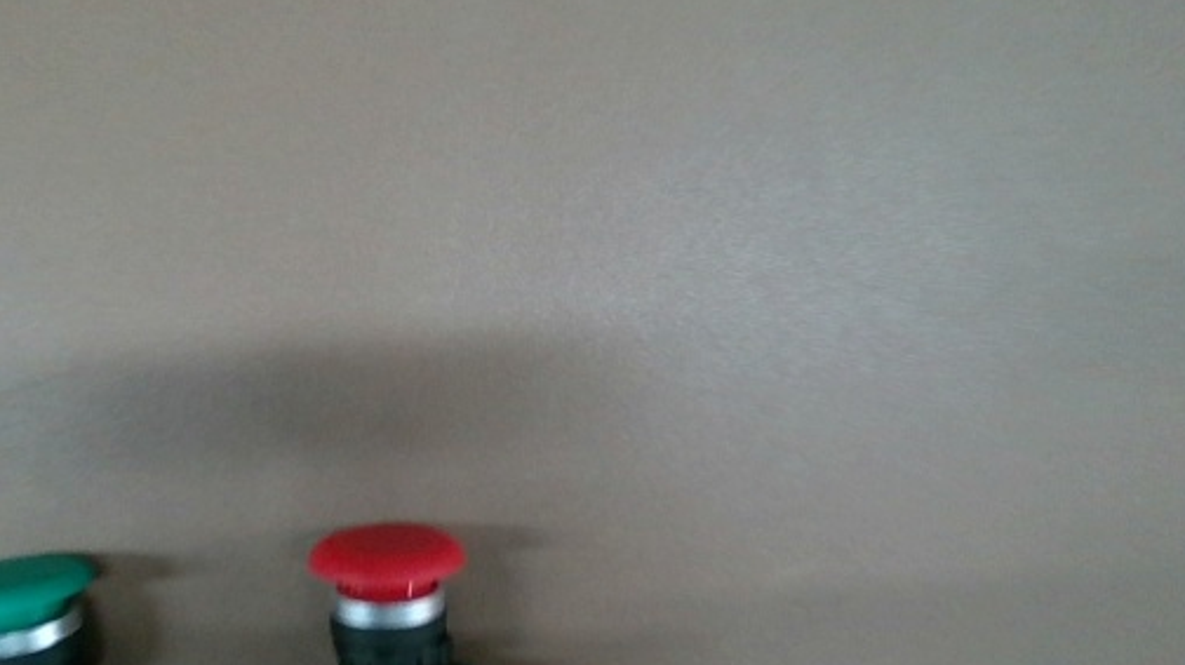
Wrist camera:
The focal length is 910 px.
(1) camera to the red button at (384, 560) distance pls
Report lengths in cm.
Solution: around 22.1 centimetres
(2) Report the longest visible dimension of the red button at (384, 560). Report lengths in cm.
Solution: around 3.8 centimetres
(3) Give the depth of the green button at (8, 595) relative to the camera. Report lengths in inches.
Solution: around 8.8 inches
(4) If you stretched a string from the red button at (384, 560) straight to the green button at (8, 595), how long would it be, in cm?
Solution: around 9.5 centimetres
